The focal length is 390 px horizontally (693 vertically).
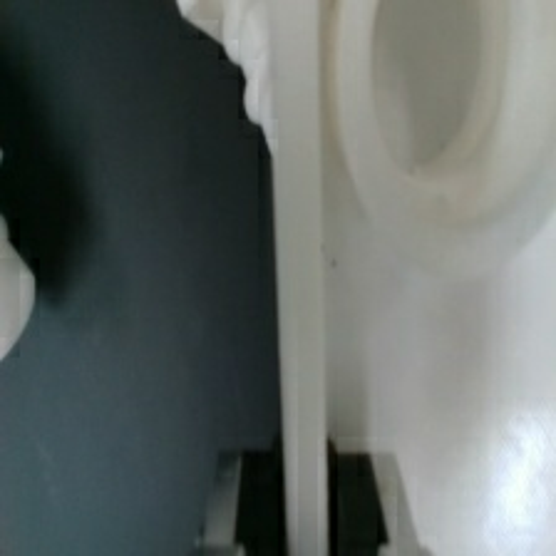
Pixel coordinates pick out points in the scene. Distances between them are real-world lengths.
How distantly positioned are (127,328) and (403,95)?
0.093 metres

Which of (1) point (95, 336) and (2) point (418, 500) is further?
(1) point (95, 336)

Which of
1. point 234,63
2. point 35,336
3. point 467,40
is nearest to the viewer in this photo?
point 467,40

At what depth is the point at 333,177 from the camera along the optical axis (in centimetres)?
8.1

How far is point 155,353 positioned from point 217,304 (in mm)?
23

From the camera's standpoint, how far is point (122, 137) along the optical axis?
120 millimetres

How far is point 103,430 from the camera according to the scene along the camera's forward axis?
0.436ft

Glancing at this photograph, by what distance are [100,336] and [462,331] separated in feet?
0.355

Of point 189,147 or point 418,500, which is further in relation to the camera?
point 189,147

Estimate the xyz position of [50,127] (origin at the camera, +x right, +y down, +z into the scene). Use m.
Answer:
(-0.073, -0.026, 0.124)

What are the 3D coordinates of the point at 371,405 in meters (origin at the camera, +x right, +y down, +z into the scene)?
(0.019, 0.016, 0.086)

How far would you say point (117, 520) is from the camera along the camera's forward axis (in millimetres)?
135

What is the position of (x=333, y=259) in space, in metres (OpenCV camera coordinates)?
(0.011, -0.002, 0.083)

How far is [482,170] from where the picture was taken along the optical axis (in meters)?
0.074

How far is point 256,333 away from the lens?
0.390 feet

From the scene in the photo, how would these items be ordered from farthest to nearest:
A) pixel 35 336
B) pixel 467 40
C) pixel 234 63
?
pixel 35 336 > pixel 234 63 > pixel 467 40

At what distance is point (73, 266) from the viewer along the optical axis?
0.128 meters

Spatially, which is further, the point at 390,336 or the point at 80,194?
the point at 80,194

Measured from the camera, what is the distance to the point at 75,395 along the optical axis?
0.133 meters

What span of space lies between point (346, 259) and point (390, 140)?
1.6 centimetres

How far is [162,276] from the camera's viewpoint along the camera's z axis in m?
0.123

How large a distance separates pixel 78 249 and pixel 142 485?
49mm
